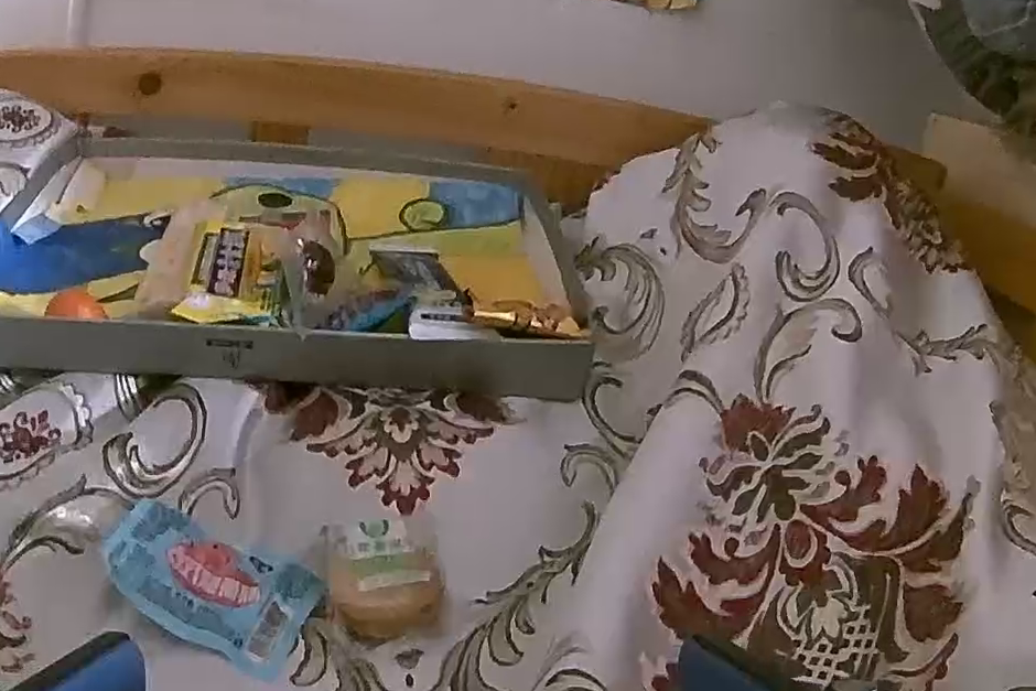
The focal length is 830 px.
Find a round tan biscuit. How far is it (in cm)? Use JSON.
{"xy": [386, 581], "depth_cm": 33.2}
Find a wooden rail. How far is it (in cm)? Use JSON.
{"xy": [356, 95], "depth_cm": 59.9}
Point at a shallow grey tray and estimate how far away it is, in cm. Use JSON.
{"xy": [269, 354], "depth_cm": 40.2}
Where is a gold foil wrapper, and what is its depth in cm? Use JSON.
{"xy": [529, 319], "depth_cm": 40.0}
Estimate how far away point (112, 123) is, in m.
0.600
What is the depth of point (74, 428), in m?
0.399
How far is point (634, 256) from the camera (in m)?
0.490
